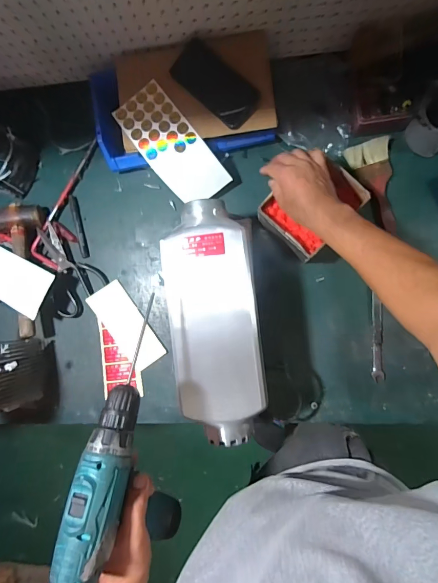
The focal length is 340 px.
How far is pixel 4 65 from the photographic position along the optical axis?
70.2 centimetres

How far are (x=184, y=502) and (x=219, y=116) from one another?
1405 mm

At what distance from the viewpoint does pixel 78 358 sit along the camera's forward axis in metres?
0.753

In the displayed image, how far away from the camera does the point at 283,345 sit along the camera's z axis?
684mm

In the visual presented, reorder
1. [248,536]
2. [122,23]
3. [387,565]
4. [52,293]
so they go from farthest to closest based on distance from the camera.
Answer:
[52,293], [122,23], [248,536], [387,565]

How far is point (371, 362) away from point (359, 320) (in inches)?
3.31

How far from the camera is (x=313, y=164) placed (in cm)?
50.9

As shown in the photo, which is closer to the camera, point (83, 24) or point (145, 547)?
point (145, 547)

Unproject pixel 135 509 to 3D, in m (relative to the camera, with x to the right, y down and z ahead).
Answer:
(-0.089, 0.233, 0.368)

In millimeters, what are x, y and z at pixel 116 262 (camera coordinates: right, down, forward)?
(-222, -62, 740)

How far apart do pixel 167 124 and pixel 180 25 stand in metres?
0.170

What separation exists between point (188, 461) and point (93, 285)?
995mm

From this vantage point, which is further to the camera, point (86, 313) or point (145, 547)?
point (86, 313)

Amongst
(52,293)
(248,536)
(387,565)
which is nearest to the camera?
(387,565)

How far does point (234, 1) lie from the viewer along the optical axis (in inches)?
22.38

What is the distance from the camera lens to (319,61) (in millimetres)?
679

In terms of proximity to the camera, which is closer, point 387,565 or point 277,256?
point 387,565

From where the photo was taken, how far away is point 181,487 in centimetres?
138.9

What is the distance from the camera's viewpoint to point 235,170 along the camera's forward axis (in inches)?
27.81

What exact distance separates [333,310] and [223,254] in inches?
11.61

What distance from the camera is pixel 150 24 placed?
613 millimetres

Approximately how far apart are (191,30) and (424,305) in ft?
2.048

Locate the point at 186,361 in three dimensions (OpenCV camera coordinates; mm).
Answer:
(-49, 105, 512)
